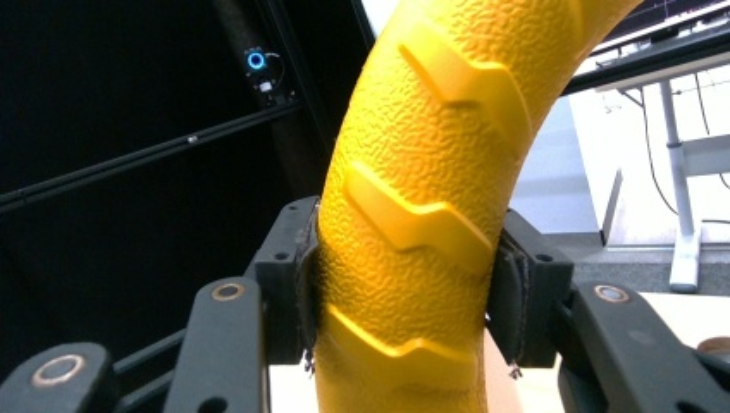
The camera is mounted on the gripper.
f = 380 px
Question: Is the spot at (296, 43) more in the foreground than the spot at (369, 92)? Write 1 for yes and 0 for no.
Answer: 0

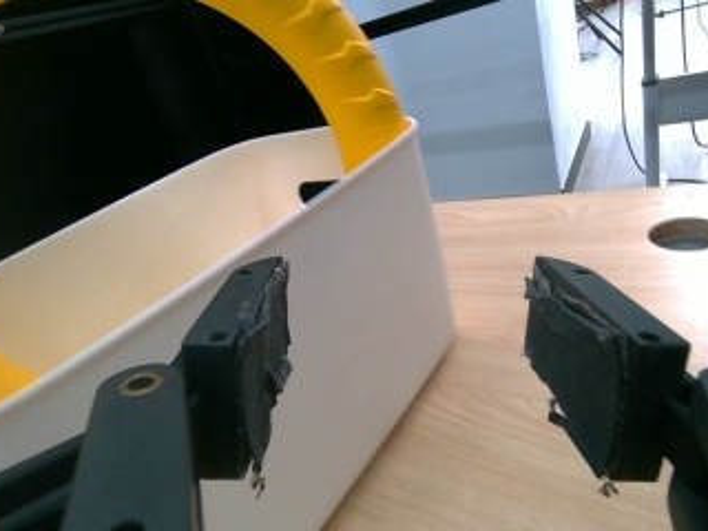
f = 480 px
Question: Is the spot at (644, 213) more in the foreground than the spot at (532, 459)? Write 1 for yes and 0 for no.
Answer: 0

